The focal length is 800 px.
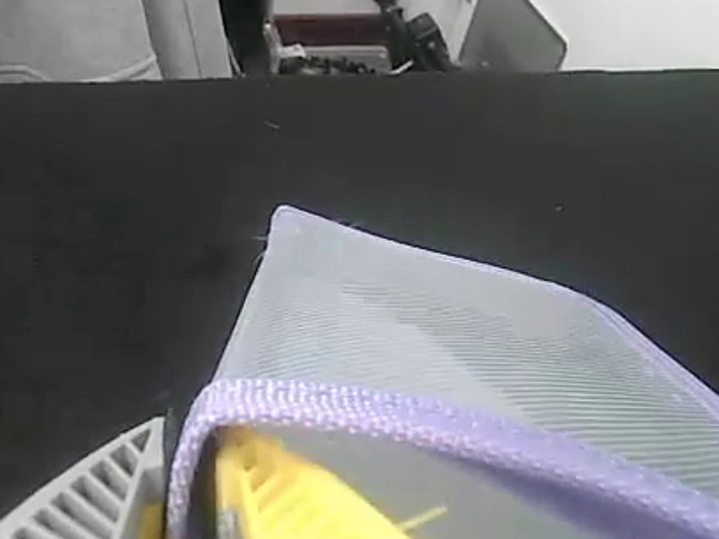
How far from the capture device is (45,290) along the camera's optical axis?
28.5cm

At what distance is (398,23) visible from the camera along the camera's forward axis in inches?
62.51

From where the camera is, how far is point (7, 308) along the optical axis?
0.28 metres

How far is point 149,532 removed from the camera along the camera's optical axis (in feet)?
0.35

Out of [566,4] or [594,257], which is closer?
[594,257]

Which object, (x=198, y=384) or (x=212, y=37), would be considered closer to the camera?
(x=198, y=384)

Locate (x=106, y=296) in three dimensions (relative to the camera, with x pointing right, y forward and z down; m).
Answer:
(-0.093, 0.289, 0.010)

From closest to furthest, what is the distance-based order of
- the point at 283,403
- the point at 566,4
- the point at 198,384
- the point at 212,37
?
1. the point at 283,403
2. the point at 198,384
3. the point at 212,37
4. the point at 566,4

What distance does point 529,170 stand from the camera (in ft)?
1.25

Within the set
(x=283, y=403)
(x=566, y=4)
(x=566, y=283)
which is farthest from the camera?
(x=566, y=4)

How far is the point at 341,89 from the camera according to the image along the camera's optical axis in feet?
1.29

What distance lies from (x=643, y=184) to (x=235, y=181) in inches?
7.35

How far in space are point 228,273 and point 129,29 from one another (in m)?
0.32

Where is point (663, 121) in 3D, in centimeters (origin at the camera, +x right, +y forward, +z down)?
(14.9, 42.4, -7.3)

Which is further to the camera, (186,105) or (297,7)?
(297,7)

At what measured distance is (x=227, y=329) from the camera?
0.29 m

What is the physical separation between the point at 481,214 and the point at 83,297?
171 mm

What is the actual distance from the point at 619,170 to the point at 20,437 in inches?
11.32

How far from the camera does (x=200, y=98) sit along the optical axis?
37.2cm

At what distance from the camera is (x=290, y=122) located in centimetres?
37.2

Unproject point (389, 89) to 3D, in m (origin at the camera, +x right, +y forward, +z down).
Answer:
(0.014, 0.399, -0.088)

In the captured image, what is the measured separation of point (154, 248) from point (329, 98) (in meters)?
0.13

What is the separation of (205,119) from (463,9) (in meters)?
1.12
